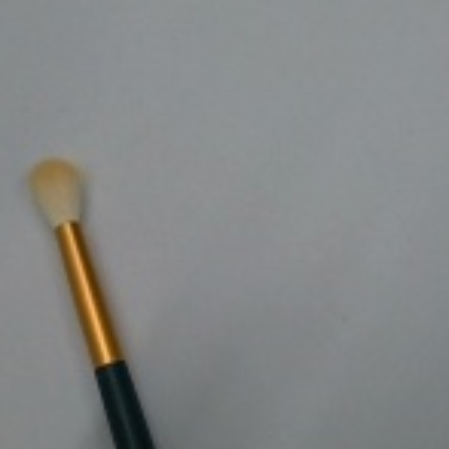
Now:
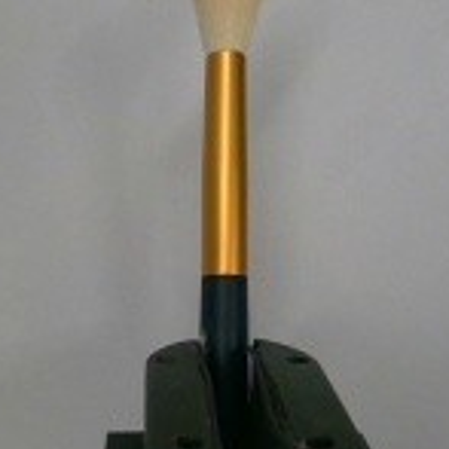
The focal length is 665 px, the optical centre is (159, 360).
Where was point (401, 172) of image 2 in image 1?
[248, 222]
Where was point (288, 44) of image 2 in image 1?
[142, 131]
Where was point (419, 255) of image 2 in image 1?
[271, 289]
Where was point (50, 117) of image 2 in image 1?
out of view
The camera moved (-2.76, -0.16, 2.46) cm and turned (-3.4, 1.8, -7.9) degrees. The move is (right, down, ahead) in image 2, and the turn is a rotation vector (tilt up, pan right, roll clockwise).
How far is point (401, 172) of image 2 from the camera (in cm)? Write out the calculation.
Same point in image 1: (248, 222)
Lens distortion: small
With the camera's turn undone = (248, 222) rotated by (3.4, -1.8, 7.9) degrees = (249, 193)
Disparity in x = 249 - 401 = -152 px
Pixels from centre = 249 - 159 = 90 px
Depth = (focal length * move right - pixels from centre * move ahead) / disparity = (665 * (-2.76) - 90 * 2.46) / (-152) = (-1835.4 - 221.4) / (-152) = -2056.8 / (-152) = 13.5 cm
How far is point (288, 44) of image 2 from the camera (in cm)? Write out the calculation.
Same point in image 1: (142, 131)
Lens distortion: small
With the camera's turn undone = (142, 131) rotated by (3.4, -1.8, 7.9) degrees = (156, 84)
Disparity in x = 156 - 288 = -132 px
Pixels from centre = 156 - 159 = -3 px
Depth = (focal length * move right - pixels from centre * move ahead) / disparity = (665 * (-2.76) - (-3) * 2.46) / (-132) = (-1835.4 - (-7.38)) / (-132) = -1828.02 / (-132) = 13.8 cm
